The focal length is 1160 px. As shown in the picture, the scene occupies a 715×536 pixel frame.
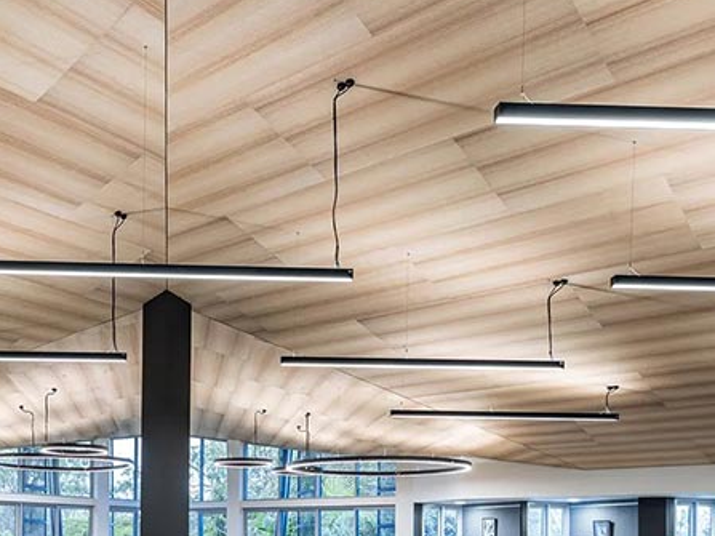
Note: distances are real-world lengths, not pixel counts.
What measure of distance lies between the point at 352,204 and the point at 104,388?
8.41 metres

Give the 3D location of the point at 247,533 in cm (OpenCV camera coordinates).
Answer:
(-259, 620, 2724)

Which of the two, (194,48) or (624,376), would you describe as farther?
(624,376)

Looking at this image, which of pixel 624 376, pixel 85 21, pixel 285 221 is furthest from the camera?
pixel 624 376

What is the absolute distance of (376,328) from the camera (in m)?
14.8

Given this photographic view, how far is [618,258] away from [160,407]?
6.16 meters

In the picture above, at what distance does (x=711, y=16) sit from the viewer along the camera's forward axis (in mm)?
7724

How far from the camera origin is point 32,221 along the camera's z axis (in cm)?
1130

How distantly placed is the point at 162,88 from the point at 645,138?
3.75 metres

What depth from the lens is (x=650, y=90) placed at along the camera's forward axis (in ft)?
28.2

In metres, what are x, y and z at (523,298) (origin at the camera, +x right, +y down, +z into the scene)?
(1.78, 0.33, 13.14)

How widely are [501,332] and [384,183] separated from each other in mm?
4327

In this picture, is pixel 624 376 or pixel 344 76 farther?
pixel 624 376

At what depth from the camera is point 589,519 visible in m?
21.9

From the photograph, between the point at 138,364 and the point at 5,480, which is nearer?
the point at 138,364

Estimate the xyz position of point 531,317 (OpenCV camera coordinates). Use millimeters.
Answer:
(1941, 558, 13680)

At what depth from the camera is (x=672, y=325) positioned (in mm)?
13475

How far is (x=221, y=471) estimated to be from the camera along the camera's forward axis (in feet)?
92.0

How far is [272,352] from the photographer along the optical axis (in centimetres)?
1642

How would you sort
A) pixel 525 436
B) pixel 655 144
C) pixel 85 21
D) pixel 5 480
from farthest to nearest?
pixel 5 480, pixel 525 436, pixel 655 144, pixel 85 21

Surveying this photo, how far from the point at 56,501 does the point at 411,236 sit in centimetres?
1780

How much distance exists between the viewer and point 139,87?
29.4ft

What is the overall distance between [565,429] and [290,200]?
358 inches
